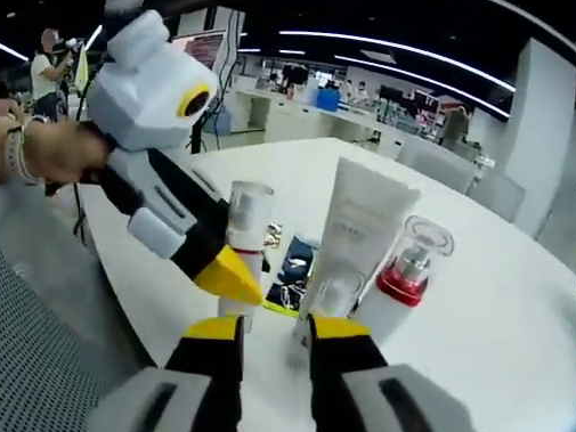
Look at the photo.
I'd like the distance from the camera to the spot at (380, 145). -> Somewhere near 222 centimeters.
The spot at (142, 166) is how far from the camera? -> Maybe 12 centimeters.
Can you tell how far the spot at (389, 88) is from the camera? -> About 428 centimeters.
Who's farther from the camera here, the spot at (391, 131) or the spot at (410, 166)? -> The spot at (391, 131) is the farther one.
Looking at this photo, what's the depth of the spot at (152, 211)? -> Roughly 11 centimeters from the viewpoint.
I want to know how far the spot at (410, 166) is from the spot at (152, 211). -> About 130 centimeters, straight-line.
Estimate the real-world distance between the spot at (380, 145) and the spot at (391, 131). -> It comes to 21 centimeters.
